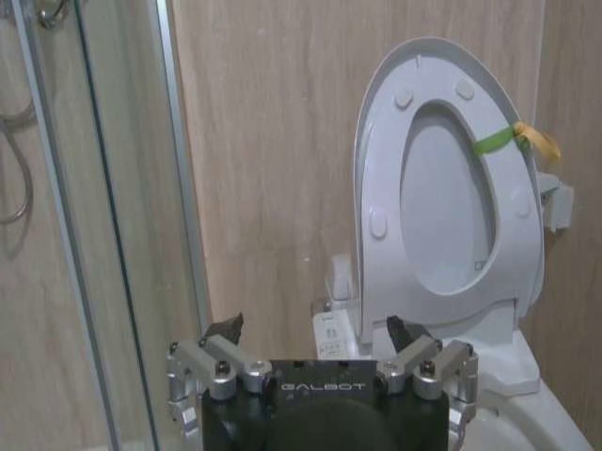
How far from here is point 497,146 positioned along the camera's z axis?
62.0 centimetres

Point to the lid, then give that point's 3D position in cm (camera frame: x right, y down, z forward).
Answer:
(442,215), at (31.5, -2.4, 68.5)

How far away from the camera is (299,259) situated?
3.229ft

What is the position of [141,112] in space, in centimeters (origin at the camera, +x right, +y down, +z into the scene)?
(-40.9, -22.5, 77.8)

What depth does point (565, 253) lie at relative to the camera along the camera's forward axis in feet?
2.936

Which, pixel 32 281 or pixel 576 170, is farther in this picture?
pixel 32 281

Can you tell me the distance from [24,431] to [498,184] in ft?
4.801

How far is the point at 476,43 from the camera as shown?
0.905 metres

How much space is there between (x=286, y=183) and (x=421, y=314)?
486 millimetres

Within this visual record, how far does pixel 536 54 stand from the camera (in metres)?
0.925

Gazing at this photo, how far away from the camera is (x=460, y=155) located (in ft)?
2.202

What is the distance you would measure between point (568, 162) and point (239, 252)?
987mm

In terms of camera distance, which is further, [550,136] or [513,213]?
[550,136]

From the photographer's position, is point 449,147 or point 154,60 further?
point 154,60

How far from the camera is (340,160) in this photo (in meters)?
0.938

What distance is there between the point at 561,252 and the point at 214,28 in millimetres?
1125

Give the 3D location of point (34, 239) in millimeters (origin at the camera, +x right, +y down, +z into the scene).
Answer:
(-795, 20, 907)

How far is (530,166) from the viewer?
619mm
